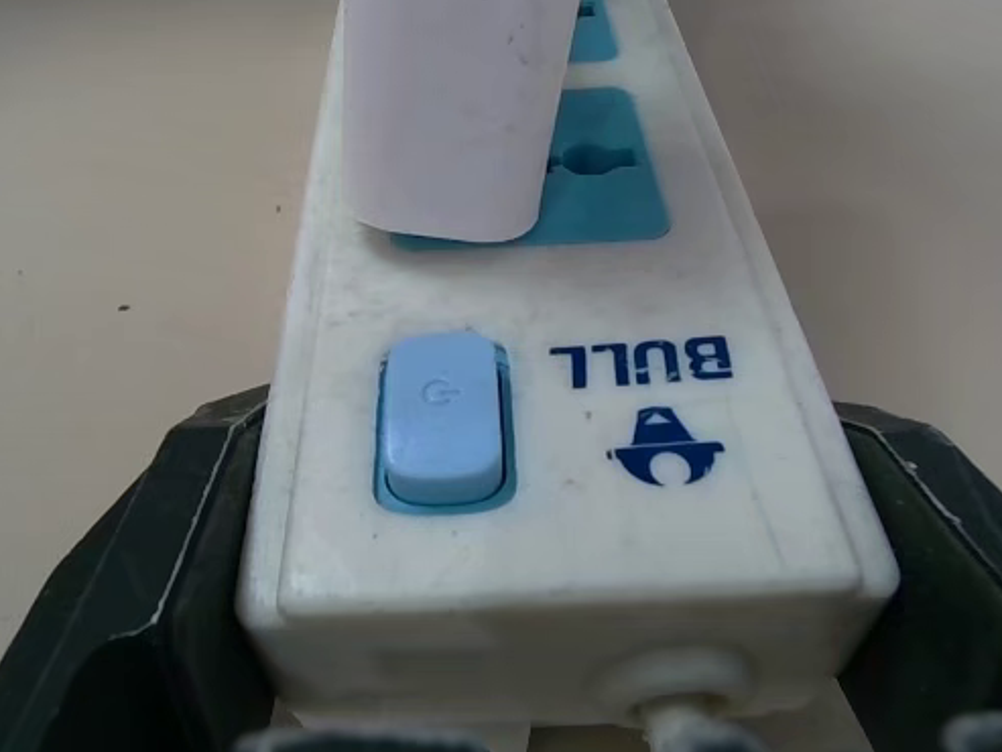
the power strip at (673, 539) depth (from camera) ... 2.6in
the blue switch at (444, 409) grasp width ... 0.4in
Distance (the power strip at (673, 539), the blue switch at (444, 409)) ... 0.9in
